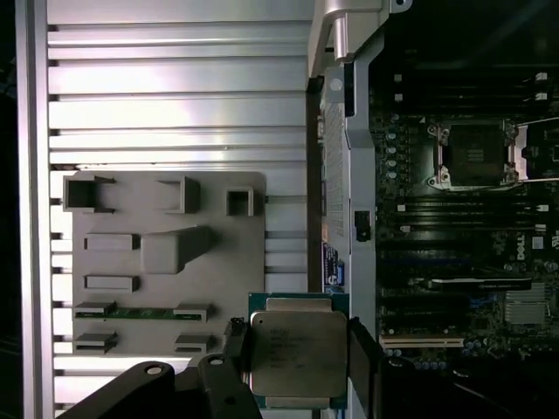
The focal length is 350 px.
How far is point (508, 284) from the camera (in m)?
0.301
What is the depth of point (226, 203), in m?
0.347
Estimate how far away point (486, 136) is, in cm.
36.6
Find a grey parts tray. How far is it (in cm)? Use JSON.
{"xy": [168, 265], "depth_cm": 24.9}
